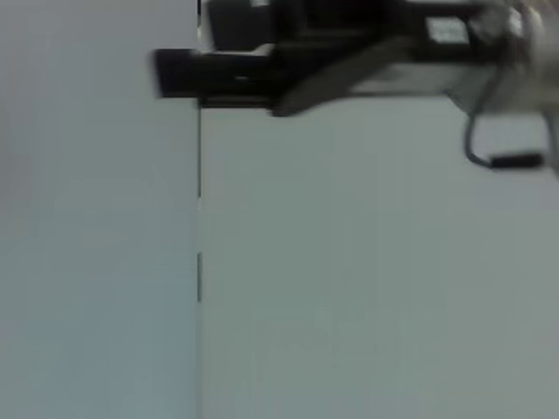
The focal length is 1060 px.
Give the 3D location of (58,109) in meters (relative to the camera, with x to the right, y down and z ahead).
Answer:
(-0.154, -0.071, 0.743)

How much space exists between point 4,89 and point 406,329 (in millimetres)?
420

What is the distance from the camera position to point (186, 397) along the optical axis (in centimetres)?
95.4

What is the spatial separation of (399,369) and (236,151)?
9.58 inches

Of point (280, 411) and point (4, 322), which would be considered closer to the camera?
point (4, 322)

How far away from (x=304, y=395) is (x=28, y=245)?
1.143 feet

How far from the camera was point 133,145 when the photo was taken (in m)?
0.853

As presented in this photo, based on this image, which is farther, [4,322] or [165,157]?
[165,157]

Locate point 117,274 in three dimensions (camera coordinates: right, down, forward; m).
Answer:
(-0.127, 0.051, 0.828)

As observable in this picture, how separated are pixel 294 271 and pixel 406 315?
0.349ft

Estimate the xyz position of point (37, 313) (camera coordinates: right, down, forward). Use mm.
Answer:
(-165, 71, 714)

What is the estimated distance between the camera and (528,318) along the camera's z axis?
35.48 inches

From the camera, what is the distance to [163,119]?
90.8 centimetres

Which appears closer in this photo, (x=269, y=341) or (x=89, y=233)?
(x=89, y=233)

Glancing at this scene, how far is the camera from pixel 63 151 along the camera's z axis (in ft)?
2.462

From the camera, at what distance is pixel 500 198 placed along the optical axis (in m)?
0.907

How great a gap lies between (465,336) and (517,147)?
0.532 feet

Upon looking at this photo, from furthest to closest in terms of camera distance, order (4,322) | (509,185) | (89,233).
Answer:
1. (509,185)
2. (89,233)
3. (4,322)

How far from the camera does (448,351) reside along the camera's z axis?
0.920m

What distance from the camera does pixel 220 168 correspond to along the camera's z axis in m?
0.978

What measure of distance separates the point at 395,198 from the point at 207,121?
0.613 feet

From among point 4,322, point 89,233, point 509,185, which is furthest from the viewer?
point 509,185

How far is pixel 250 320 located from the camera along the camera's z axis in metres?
0.971
